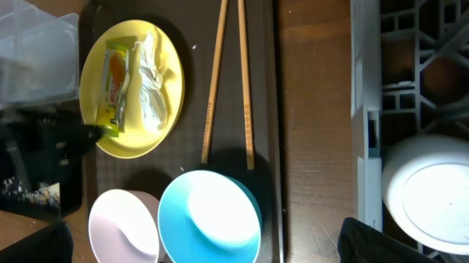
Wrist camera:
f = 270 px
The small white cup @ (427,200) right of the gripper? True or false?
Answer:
True.
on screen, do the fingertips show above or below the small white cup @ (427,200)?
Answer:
Below.
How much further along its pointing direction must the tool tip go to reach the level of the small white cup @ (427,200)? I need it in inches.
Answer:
2.1 inches.
